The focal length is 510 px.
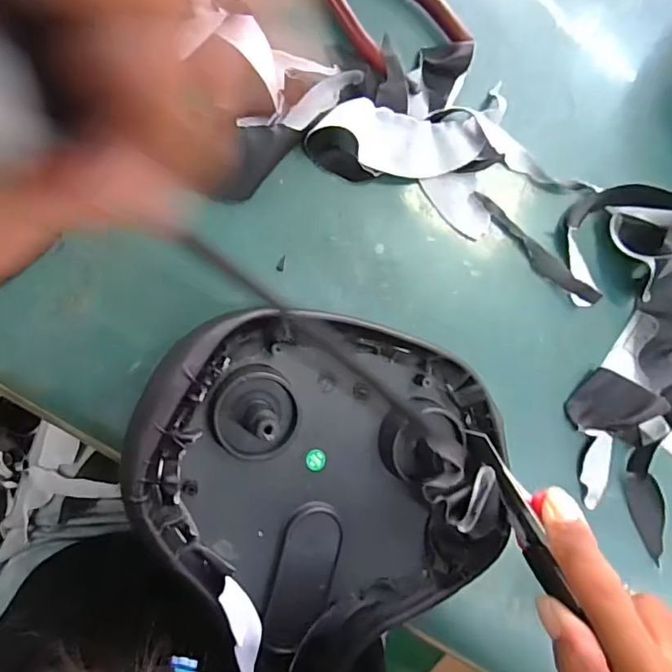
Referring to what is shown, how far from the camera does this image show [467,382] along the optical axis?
27.1 centimetres

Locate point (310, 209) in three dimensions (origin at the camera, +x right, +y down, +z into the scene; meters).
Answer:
(-0.017, -0.074, 0.298)

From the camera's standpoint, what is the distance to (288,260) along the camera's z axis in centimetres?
29.3

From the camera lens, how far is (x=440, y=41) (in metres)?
0.318

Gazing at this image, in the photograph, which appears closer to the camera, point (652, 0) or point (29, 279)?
point (29, 279)

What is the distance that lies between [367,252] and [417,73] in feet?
0.367

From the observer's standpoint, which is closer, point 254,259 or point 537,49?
point 254,259

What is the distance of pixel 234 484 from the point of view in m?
0.229

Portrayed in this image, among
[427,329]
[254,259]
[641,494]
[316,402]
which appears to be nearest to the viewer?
[316,402]

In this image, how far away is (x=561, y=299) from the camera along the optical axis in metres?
0.345

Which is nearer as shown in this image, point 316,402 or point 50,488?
point 316,402

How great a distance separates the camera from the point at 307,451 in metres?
0.251

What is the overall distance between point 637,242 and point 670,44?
0.145m

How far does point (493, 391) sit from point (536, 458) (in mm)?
50

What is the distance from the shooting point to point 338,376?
25.7cm

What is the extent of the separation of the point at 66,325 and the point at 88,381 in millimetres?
33

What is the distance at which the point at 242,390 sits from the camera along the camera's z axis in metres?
0.226

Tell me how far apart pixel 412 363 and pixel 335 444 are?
0.190 ft

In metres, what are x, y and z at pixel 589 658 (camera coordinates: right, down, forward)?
(0.099, 0.129, 0.221)

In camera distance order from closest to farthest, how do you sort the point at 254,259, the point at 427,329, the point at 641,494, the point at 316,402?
the point at 316,402, the point at 254,259, the point at 427,329, the point at 641,494

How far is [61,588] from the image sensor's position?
1.089ft

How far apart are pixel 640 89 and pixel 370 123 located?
8.07 inches

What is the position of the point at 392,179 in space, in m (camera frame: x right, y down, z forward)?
(0.032, -0.094, 0.310)
